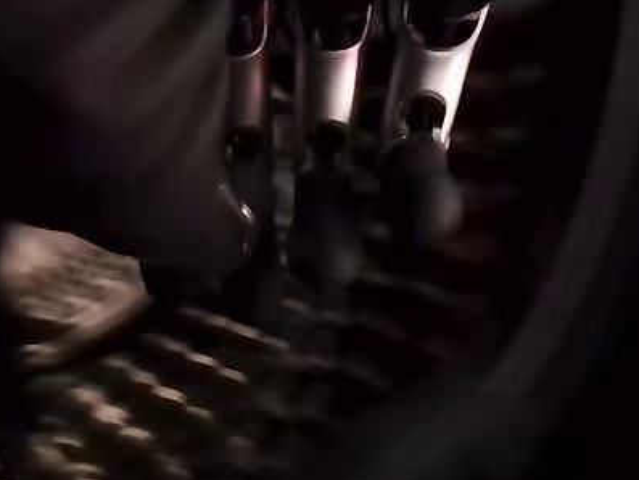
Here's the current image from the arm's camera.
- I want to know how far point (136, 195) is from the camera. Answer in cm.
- 7.3 centimeters
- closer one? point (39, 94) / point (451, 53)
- point (39, 94)
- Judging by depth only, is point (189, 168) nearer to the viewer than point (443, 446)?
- yes
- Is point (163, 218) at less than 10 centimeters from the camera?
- yes
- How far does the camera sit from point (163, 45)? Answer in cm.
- 6.3 centimeters
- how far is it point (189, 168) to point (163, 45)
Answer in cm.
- 1.9 centimeters
